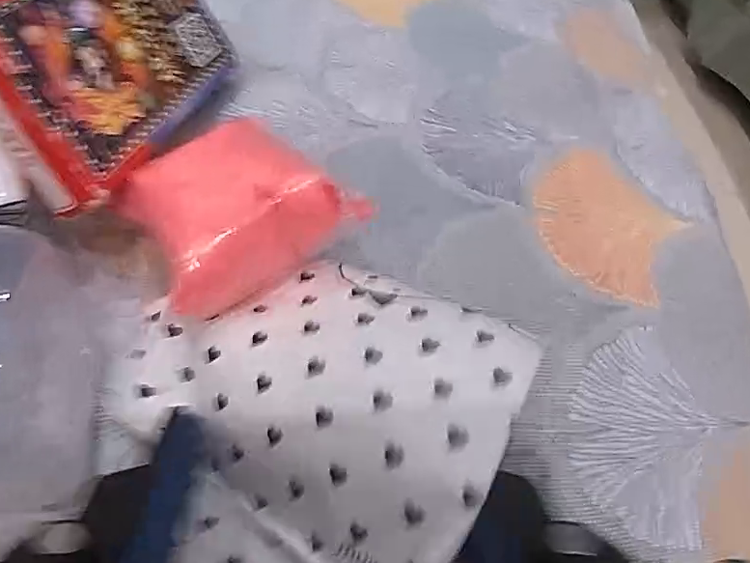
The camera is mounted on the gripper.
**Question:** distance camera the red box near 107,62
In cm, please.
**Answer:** 14.6 cm

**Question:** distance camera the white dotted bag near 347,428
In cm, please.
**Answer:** 10.5 cm

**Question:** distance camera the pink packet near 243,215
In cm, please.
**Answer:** 13.0 cm

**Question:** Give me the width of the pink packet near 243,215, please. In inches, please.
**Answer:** 1.6 in

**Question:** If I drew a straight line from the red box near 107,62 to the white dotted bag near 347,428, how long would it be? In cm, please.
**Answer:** 11.4 cm

